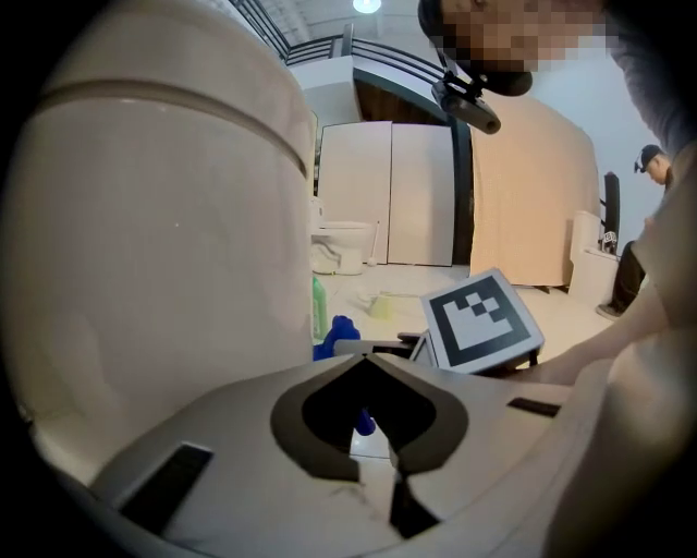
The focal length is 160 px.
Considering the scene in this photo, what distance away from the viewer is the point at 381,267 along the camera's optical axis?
1627 millimetres

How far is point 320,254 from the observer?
1420mm

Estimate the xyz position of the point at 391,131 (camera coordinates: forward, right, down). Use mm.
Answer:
(1489, 376, -1652)

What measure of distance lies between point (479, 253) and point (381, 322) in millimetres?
947

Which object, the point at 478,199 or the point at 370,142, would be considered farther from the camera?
the point at 370,142

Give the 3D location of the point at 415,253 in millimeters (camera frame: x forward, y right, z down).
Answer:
(1732, 624, -252)

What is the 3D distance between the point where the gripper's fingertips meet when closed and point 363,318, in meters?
0.619

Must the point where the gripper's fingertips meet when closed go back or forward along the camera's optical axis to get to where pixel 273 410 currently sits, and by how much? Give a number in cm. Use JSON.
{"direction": "back", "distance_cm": 6.0}

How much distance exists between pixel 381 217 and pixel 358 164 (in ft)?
2.195

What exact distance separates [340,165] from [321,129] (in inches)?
23.17

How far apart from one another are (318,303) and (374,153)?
71.69 inches

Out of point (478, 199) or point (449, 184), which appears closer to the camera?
point (478, 199)

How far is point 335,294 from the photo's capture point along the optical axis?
3.156 ft

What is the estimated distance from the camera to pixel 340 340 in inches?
7.63

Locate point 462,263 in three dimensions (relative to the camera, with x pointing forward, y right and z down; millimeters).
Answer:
(1707, 1196, -152)

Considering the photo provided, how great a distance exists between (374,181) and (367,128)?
0.701m

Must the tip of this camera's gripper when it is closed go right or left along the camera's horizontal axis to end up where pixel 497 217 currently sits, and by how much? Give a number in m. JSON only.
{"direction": "right", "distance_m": 1.002}

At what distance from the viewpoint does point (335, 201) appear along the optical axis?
1.737 m

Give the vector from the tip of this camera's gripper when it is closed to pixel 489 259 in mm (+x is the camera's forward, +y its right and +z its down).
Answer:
(944, 989, -179)

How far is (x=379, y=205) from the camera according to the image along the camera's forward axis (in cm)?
167.8

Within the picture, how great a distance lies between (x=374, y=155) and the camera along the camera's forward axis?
5.171ft

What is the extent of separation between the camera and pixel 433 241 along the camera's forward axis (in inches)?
66.09

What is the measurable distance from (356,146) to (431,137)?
0.866 m

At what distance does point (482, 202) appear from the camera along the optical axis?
3.056ft

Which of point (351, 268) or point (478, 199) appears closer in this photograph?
point (478, 199)
